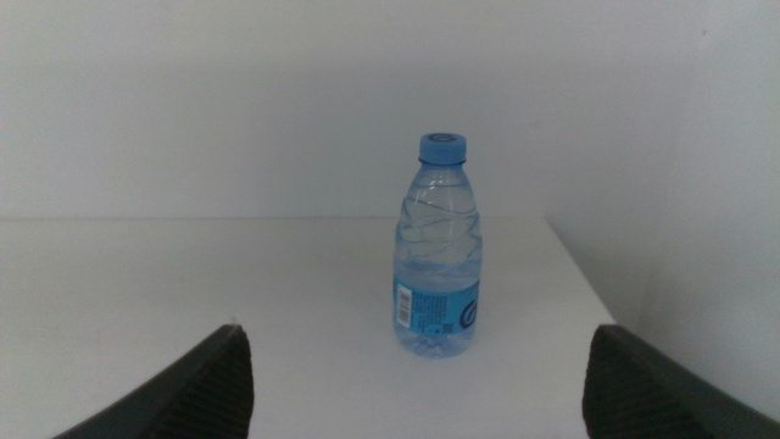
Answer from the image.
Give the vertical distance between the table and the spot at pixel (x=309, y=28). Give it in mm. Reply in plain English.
Its height is 212 millimeters.

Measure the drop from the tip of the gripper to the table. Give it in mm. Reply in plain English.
I'd estimate 200 millimeters.

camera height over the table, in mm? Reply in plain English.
It's 278 millimeters up.

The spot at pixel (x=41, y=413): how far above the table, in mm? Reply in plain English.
It's 0 millimeters up.

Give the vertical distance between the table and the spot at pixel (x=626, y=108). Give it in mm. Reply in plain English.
Its height is 140 millimeters.

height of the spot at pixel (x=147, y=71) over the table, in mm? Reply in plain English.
It's 165 millimeters up.

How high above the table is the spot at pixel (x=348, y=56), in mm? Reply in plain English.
It's 187 millimeters up.

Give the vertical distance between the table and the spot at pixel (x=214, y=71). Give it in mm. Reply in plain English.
It's 167 millimeters up.

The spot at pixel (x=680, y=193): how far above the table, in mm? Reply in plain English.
It's 54 millimeters up.

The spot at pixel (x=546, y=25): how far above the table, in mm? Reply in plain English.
It's 222 millimeters up.

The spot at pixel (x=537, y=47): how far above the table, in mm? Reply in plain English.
It's 201 millimeters up.

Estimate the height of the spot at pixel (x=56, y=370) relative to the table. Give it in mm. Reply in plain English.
Its height is 0 millimeters.

